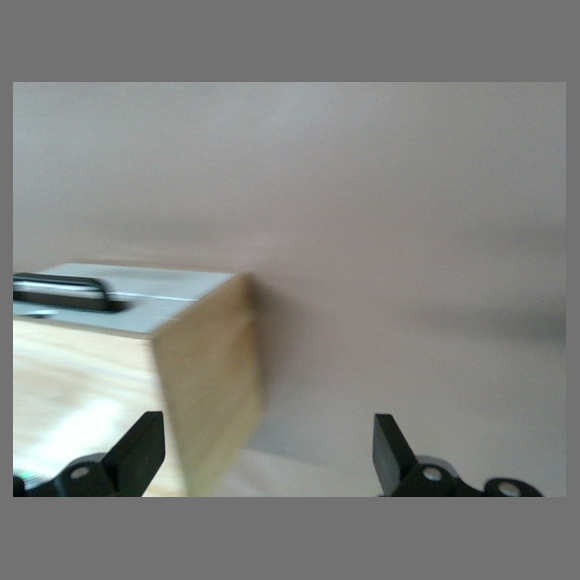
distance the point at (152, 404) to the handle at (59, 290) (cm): 18.6
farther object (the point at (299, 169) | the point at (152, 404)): point at (299, 169)
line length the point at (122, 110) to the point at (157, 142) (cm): 6.6
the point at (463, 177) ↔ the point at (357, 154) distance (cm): 11.5
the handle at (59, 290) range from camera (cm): 42.5
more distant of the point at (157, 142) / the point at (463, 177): point at (157, 142)
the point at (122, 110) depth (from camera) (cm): 49.1
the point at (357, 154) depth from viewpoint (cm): 39.9
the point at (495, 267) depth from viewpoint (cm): 39.0
